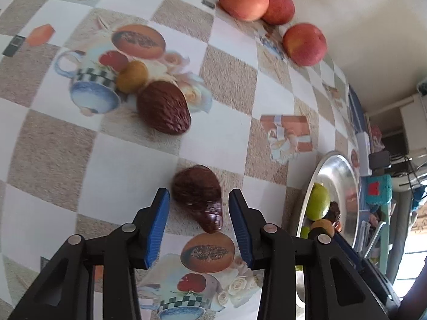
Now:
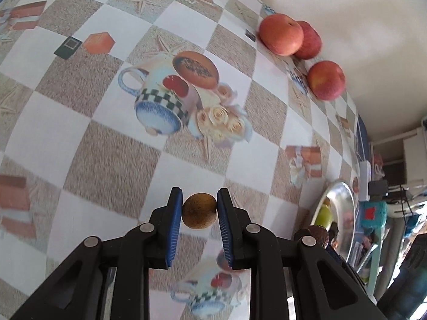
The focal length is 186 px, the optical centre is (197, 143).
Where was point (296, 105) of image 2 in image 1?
[269, 70]
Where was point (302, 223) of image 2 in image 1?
[293, 206]
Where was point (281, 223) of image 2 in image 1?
[265, 208]
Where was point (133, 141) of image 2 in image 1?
[67, 125]
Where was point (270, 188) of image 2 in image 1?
[243, 167]
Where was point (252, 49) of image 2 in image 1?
[208, 15]
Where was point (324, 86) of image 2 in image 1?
[302, 49]
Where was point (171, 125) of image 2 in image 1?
[107, 103]
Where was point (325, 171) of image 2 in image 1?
[316, 143]
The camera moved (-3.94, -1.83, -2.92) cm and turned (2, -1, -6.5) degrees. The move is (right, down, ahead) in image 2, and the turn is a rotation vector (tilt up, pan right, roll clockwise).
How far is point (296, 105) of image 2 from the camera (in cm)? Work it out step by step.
In image 1: (269, 70)
Lens distortion: too large to triangulate
Depth by eye ≈ 23.8 cm
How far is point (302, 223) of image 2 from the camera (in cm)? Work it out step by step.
In image 1: (293, 206)
Lens distortion: too large to triangulate
Depth by eye ≈ 21.5 cm
